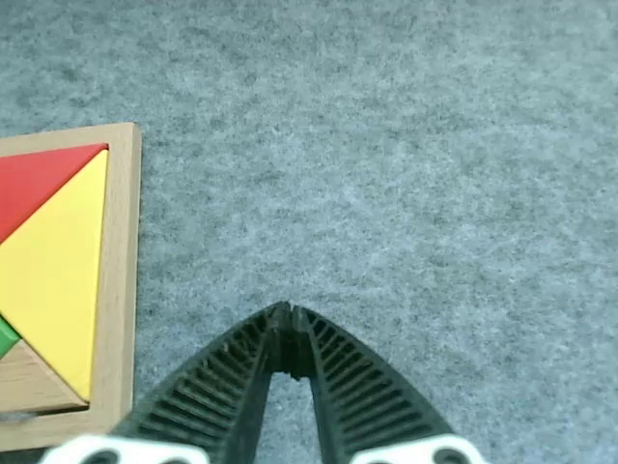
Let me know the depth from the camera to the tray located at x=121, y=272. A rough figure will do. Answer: approximately 16 cm
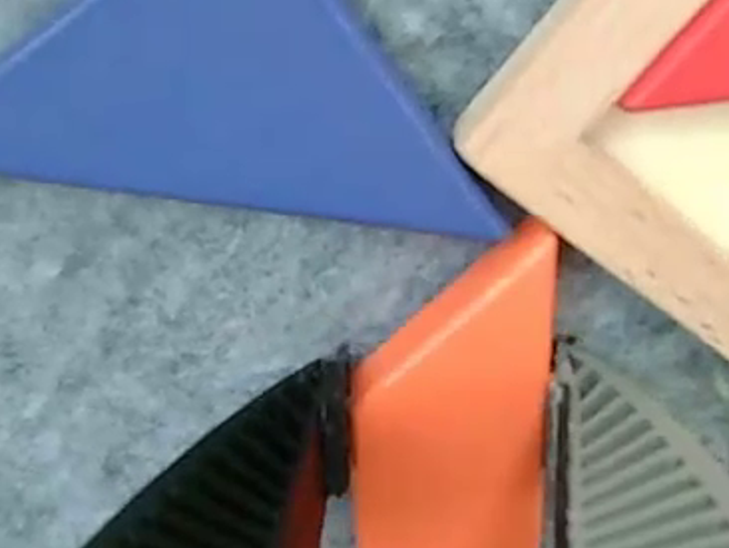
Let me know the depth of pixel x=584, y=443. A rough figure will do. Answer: approximately 10 cm
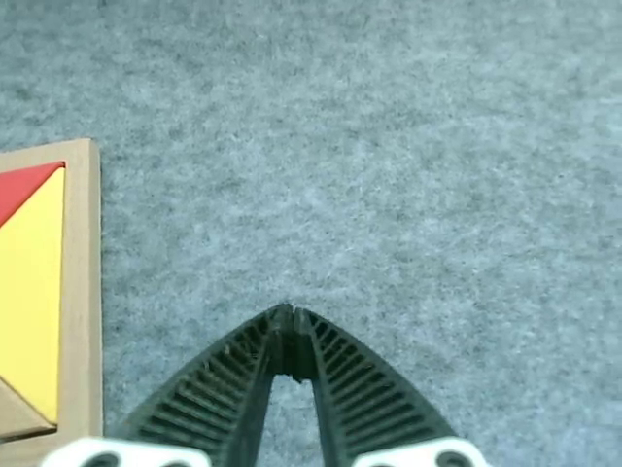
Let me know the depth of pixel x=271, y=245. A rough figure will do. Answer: approximately 16 cm
